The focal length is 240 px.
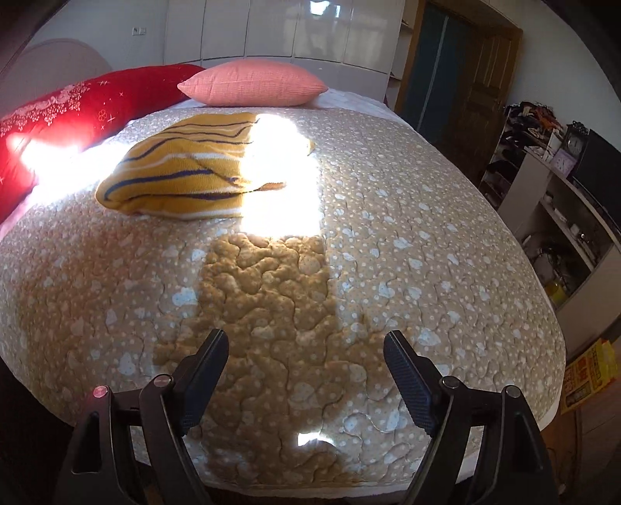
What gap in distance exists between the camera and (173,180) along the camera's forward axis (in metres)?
0.181

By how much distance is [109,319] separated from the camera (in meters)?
0.127

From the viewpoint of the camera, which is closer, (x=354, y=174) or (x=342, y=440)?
(x=342, y=440)

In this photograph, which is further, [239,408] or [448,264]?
[448,264]

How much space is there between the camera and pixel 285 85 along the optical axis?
49.6 cm

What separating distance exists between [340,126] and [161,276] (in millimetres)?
535

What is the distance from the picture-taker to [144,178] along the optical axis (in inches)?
6.82

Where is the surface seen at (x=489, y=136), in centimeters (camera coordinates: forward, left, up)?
(162.1, -180.5, 130.7)

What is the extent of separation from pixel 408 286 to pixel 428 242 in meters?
0.077

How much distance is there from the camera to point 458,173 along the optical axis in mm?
437

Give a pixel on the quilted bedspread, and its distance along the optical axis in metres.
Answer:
(408,272), 0.202 metres

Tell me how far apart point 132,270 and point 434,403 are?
0.215 metres

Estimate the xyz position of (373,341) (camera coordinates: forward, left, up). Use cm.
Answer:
(15.5, -4.4, -5.1)

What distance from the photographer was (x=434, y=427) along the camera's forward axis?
56 mm

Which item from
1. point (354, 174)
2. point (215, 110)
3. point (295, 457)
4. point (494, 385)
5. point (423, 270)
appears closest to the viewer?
point (295, 457)

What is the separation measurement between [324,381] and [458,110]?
10.576 feet

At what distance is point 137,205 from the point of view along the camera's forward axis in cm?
18.7

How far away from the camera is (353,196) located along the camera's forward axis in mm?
273
